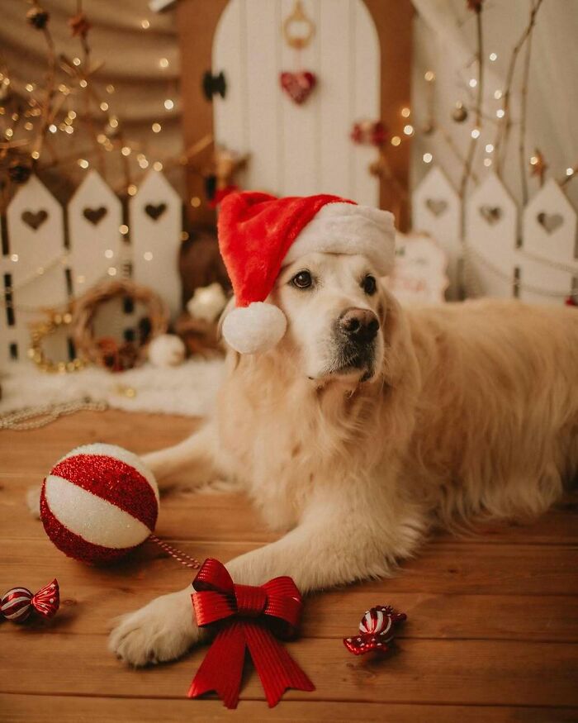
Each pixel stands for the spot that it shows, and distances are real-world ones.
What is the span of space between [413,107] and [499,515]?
2.68m

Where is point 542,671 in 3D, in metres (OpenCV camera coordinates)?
(0.53, 0.64, 1.26)

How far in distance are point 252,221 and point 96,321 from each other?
2185 mm

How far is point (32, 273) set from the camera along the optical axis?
3.37m

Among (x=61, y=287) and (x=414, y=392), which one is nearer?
(x=414, y=392)

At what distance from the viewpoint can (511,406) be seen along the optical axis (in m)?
2.04

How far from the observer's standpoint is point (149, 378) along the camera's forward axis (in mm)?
3191

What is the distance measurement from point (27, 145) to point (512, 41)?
2637 millimetres

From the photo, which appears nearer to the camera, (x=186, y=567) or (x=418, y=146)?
(x=186, y=567)

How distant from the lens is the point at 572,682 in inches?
48.5

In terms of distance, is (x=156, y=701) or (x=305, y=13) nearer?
(x=156, y=701)

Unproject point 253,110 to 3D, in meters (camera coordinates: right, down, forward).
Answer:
(-0.21, -1.51, 3.67)

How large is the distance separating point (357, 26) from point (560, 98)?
1277mm

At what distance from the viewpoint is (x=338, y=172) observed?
12.2 feet

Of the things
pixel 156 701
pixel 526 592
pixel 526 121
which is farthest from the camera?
pixel 526 121

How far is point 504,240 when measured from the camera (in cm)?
344

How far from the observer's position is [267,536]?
179 cm

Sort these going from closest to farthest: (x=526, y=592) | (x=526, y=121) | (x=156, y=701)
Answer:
(x=156, y=701), (x=526, y=592), (x=526, y=121)

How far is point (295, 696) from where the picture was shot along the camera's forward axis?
3.93ft

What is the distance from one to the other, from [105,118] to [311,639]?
3.23m

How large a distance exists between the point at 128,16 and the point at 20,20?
595 millimetres

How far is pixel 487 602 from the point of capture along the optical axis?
1491mm

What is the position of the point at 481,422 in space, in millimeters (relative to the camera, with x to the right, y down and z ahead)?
(623, 197, 1969)
